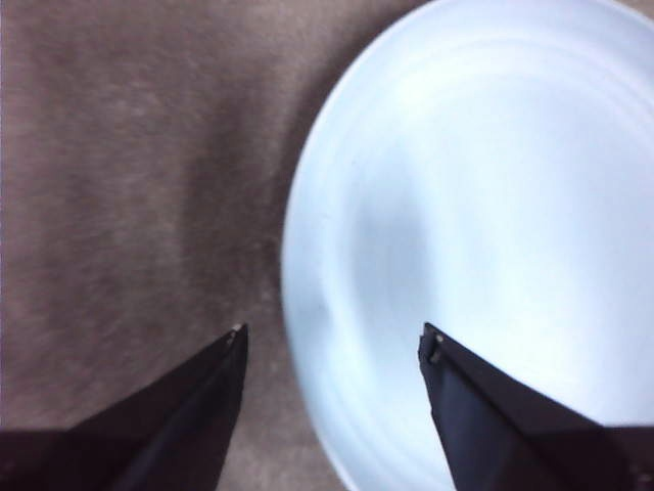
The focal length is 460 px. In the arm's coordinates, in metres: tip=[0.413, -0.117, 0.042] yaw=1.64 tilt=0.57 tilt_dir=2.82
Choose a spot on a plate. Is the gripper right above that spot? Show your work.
Plate: pixel (473, 191)
Spot straight below the gripper: (321, 338)
Gap right in the picture ≈ 0.060 m
Gap up in the picture ≈ 0.053 m
Picture right, in the arm's axes = (cos(yaw), sin(yaw)) = (cos(1.64), sin(1.64)) = (-0.069, 0.998)
Picture up, in the arm's axes = (-sin(yaw), cos(yaw)) = (-0.998, -0.069)
Move = gap right * picture right + gap up * picture up = 0.060 * (-0.069, 0.998) + 0.053 * (-0.998, -0.069) = (-0.057, 0.056) m
New position = tip + move = (0.413, -0.117) + (-0.057, 0.056) = (0.356, -0.061) m
Distance to move = sqrt((-0.057)^2 + 0.056^2) = 0.080 m
Lined up (within 0.02 m)? 0.080 >= 0.02, so no
